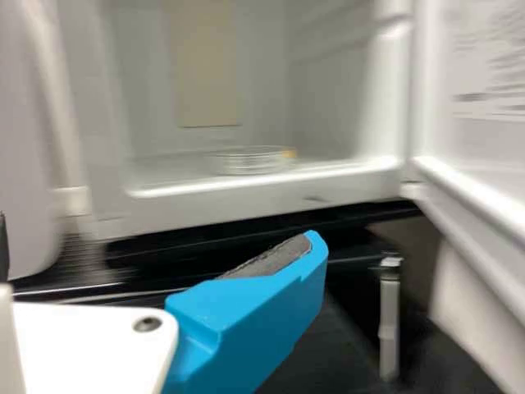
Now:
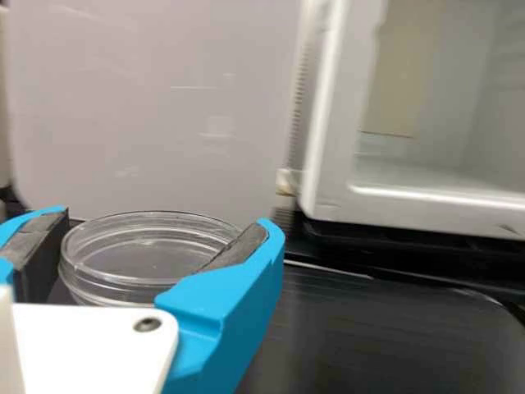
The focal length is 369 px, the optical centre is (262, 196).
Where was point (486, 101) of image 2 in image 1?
[299, 76]
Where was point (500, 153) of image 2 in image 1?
[319, 124]
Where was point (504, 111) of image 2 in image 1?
[313, 82]
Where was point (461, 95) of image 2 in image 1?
[274, 74]
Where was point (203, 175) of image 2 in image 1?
out of view
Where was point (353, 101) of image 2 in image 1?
[102, 88]
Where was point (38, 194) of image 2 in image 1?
out of view
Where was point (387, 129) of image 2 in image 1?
[212, 120]
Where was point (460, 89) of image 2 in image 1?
[272, 68]
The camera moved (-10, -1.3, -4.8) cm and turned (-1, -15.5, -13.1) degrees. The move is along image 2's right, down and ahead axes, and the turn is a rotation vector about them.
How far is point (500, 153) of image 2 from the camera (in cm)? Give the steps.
Same point in image 1: (319, 124)
Lens distortion: small
With the camera's turn undone = (319, 124) rotated by (1, 15.5, 13.1) degrees = (446, 139)
Shift in x = 446 - 500 = -54 px
Pixels from centre = 446 - 262 = 184 px
Depth = (focal length * move right - pixels from centre * move ahead) / shift = (369 * (-10) - 184 * (-4.8)) / (-54) = (-3690 - (-883.2)) / (-54) = -2806.8 / (-54) = 52.0 cm
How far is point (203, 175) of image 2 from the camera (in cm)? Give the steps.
Same point in image 1: out of view, so can't triangulate
Estimated depth ~ 38.0 cm
